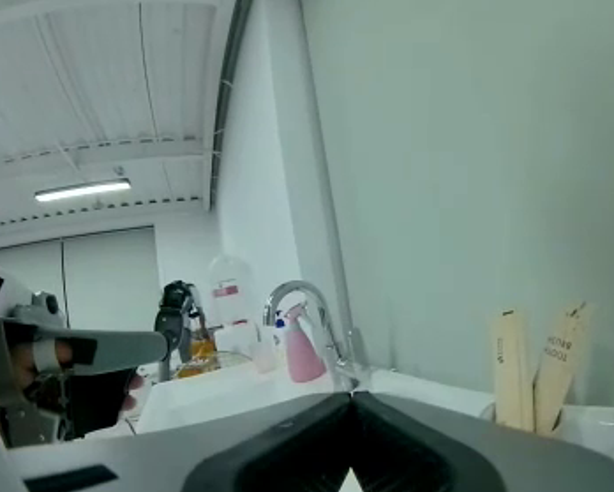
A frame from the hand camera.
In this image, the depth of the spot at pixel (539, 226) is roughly 0.32 metres.
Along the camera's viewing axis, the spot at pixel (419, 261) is 0.58 metres out.
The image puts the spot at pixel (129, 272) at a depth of 4.54 metres.
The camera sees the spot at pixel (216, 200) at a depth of 4.72 metres.
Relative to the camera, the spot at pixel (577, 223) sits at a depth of 0.26 metres.
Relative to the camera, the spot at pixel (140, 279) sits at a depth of 4.57 metres.
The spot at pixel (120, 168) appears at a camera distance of 3.38 metres.
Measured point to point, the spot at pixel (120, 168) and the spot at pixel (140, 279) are 2.08 metres apart.
